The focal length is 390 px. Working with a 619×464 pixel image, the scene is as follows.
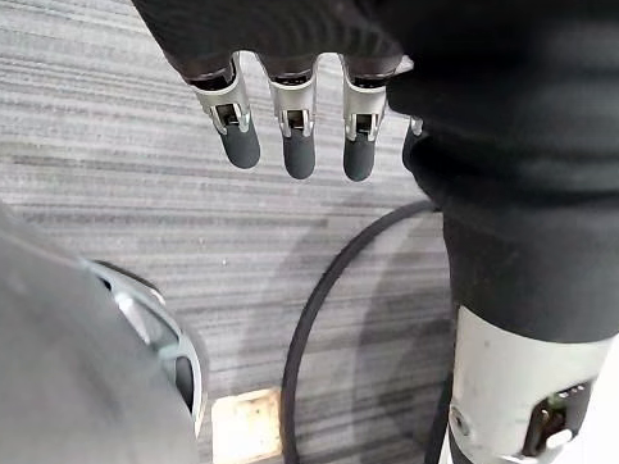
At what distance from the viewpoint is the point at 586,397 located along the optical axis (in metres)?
0.07

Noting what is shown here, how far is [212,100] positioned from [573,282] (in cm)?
12.9

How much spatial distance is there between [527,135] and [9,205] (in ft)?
1.95

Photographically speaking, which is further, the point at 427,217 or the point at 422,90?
the point at 427,217

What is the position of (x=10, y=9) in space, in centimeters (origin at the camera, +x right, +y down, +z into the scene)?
(-35.5, -26.3, 51.7)

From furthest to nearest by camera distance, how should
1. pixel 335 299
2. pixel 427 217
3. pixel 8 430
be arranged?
1. pixel 427 217
2. pixel 335 299
3. pixel 8 430

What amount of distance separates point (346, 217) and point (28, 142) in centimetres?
44.4

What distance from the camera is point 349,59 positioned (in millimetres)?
126

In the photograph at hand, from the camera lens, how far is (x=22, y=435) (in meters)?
0.15

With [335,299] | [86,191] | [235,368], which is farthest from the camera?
[335,299]

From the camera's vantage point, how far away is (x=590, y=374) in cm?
6.6

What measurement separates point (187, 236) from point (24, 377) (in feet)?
1.38

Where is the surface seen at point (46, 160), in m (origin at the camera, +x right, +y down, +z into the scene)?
(-0.324, -0.085, 0.520)

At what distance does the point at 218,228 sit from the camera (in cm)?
59.4

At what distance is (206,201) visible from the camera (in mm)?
590

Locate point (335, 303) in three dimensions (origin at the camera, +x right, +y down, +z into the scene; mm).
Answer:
(44, 124, 658)

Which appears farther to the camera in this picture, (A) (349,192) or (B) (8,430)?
(A) (349,192)

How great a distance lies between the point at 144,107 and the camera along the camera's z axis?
1.854 ft

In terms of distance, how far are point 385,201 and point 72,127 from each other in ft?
1.56

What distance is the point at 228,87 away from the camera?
141 mm

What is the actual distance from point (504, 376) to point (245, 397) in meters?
0.59

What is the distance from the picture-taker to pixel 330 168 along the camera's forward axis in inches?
26.35
